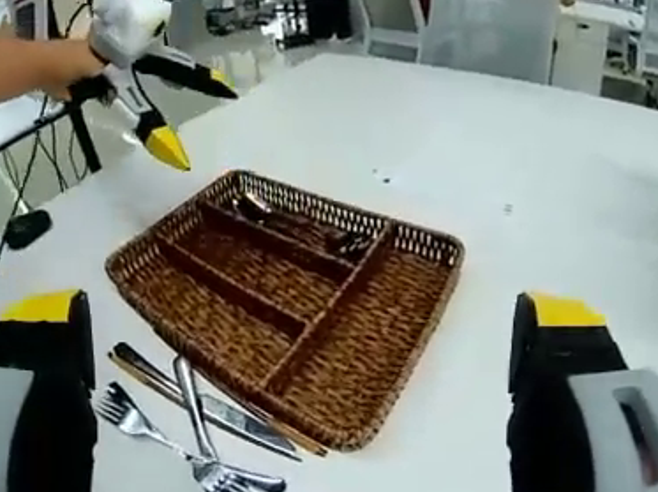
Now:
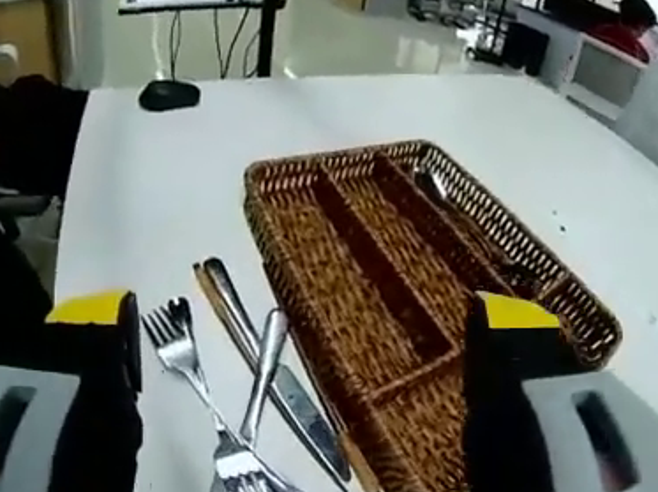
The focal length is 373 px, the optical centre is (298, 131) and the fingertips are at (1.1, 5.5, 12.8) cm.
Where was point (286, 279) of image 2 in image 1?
[169, 333]
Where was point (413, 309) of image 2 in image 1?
[271, 310]
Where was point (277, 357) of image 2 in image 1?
[195, 390]
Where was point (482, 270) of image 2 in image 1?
[313, 255]
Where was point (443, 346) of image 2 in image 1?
[300, 327]
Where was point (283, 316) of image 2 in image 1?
[184, 360]
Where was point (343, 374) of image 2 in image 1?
[233, 379]
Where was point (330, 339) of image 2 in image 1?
[215, 359]
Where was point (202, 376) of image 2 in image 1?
[155, 429]
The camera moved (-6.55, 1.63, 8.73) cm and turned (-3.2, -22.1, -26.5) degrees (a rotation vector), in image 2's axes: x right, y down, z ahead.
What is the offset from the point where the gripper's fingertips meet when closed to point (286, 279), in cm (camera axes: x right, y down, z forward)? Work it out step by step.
Same point in image 1: (169, 333)
Lens distortion: too large to triangulate
Depth ≈ 29.1 cm
Right of the camera ≈ -1.0 cm
Down from the camera ≈ 12.3 cm
Offset = (right, down, depth) - fingertips = (-1.0, 12.3, 29.1) - (1.1, 5.5, 12.8) = (-2.1, 6.8, 16.3) cm
Would the fingertips close on that exact spot? no
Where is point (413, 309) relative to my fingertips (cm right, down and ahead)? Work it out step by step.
Same point in image 1: (271, 310)
Lens distortion: too large to triangulate
Depth ≈ 26.7 cm
Right of the camera ≈ 9.3 cm
Down from the camera ≈ 14.5 cm
Offset = (right, down, depth) - fingertips = (9.3, 14.5, 26.7) - (1.1, 5.5, 12.8) = (8.2, 9.0, 13.9) cm
Would the fingertips close on that exact spot? no
